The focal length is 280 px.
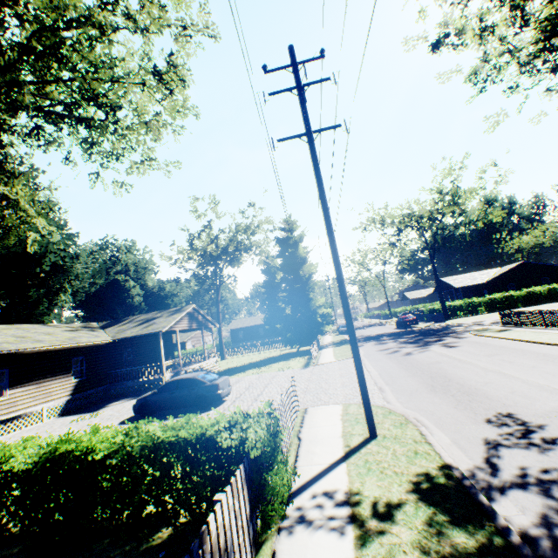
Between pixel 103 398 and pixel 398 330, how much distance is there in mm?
34058

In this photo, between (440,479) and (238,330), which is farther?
(238,330)

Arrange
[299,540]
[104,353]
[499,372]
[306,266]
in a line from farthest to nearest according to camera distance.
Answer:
[306,266] > [104,353] > [499,372] > [299,540]

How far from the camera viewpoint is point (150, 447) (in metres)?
5.01

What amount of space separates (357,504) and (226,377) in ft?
35.3

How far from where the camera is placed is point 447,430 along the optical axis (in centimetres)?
706

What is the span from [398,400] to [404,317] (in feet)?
104

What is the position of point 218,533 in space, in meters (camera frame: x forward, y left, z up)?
(3.27, 0.71, -2.98)

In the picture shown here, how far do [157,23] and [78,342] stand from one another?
18846mm

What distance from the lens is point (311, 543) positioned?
4.09 meters

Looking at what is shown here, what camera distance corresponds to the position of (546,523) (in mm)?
3865

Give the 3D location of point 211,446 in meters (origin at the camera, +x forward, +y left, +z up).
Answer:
(4.76, 1.15, -2.86)

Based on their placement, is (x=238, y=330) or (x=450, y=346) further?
(x=238, y=330)

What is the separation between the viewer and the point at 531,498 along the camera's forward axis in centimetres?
436

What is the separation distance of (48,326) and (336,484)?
26176 mm

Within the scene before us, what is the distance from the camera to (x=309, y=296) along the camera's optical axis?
104ft

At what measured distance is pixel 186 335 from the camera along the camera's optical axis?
64.6 metres

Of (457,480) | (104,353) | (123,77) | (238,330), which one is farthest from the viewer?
(238,330)

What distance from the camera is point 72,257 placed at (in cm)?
2880

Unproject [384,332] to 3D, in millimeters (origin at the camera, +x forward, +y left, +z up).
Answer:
(37375, -14074, -7183)

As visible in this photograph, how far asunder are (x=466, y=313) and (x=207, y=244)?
38.2 meters

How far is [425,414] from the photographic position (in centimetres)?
819

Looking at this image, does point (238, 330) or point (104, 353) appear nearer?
point (104, 353)
